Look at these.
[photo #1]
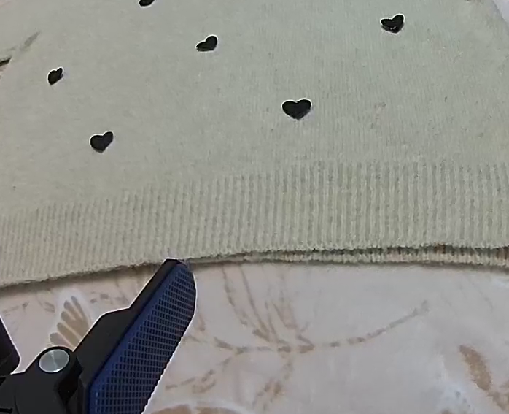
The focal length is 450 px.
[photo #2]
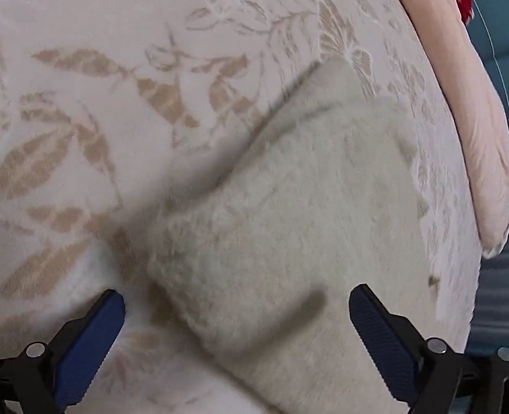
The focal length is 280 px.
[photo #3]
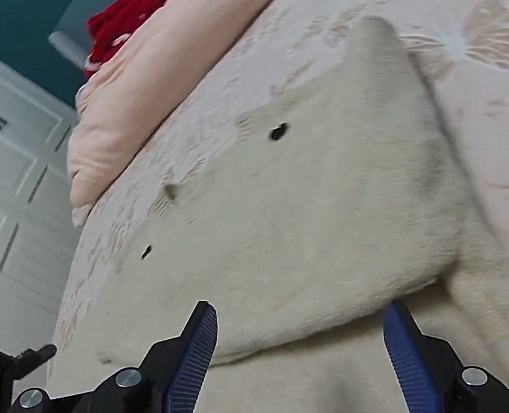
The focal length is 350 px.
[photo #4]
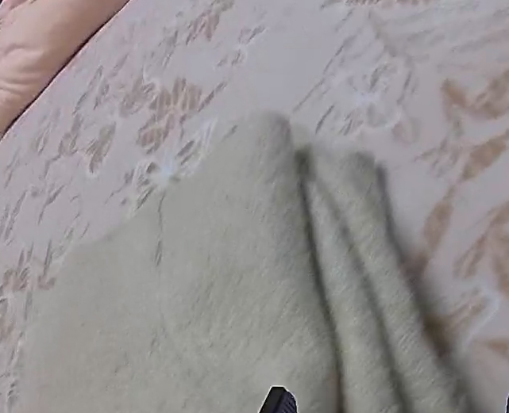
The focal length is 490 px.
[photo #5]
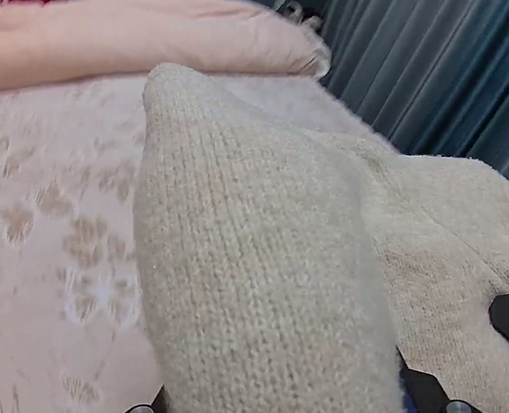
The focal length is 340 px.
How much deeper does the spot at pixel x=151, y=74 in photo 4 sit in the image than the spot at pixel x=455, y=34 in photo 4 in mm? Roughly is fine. Close to 306 mm.
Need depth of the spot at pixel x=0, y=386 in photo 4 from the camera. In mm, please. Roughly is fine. 508 mm from the camera.
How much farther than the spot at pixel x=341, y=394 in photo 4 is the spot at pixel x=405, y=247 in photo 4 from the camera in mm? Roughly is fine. It's 75 mm farther away.
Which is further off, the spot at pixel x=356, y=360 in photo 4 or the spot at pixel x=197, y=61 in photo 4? The spot at pixel x=197, y=61 in photo 4 is the farther one.
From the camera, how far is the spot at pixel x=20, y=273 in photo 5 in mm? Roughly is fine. Around 375 mm.
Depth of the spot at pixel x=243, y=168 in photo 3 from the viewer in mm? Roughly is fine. 318 mm from the camera.
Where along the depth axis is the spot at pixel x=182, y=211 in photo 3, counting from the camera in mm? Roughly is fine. It's about 380 mm away.
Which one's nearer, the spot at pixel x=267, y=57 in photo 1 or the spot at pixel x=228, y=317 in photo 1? The spot at pixel x=228, y=317 in photo 1 is closer to the camera.
